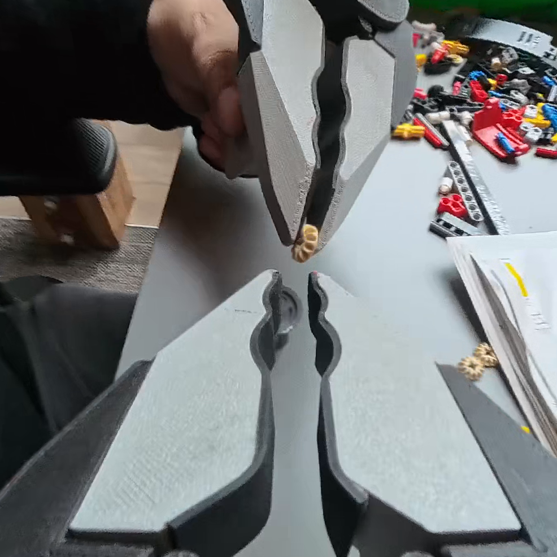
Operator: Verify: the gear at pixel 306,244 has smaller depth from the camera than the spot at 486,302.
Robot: yes
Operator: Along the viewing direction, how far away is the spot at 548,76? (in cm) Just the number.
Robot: 38.1
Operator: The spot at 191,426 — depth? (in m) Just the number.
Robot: 0.079
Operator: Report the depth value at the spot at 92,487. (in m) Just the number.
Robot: 0.068
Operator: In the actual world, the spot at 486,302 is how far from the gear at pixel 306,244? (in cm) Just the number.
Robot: 13.9
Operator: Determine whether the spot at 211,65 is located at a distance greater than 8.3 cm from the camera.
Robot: yes
